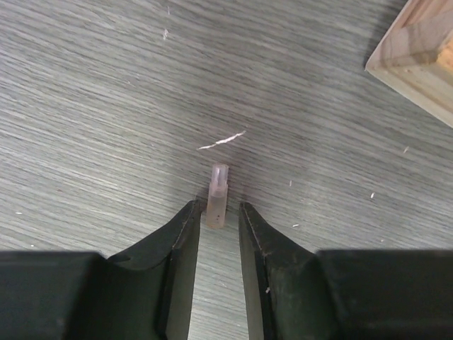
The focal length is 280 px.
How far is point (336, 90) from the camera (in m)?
0.130
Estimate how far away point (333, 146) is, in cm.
13.8
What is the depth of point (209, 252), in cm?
16.1
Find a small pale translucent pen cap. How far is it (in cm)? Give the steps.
Location: (216, 209)
Edge pixels: (214, 228), (221, 163)
Apparent size = sqrt((221 - 214)^2 + (228 - 163)^2) = 65 px
Physical size ≈ 3.7 cm
Distance from the camera = focal length * physical size / apparent size = 280 * 3.7 / 65 = 15.9 cm
